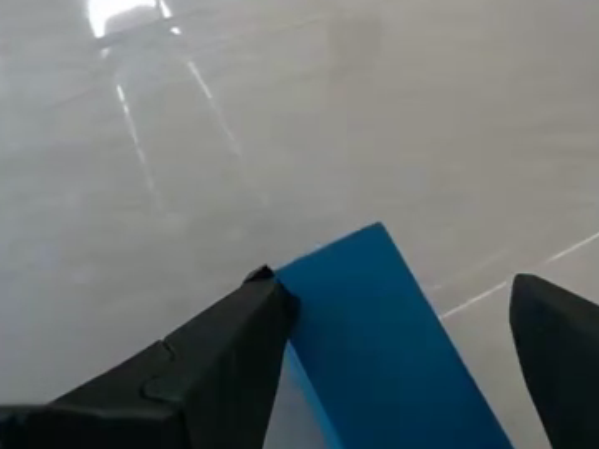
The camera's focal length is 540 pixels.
Query: From the camera's point of view, which is nearer: the surface at (458, 378) or the surface at (206, 438)?
Result: It looks like the surface at (206, 438) is nearer.
Query: Let me know the depth of the surface at (384, 386). Report lengths in centimetres.
Result: I'd say 10.8 cm.
Query: I need the actual distance from the surface at (384, 386) to the surface at (266, 328), not the on-screen one. Report lengths in centimetres.
Result: My estimate is 3.2 cm.
Query: Which of the surface at (500, 320) or the surface at (266, 328) is the shorter distance from the camera?
Result: Should be the surface at (266, 328).
Query: the camera and the surface at (135, 426) less than 10 cm apart?
Result: Yes
Query: Depth of the surface at (321, 302) from the viewer? Report lengths in centimetres.
Result: It's about 11.2 cm away.
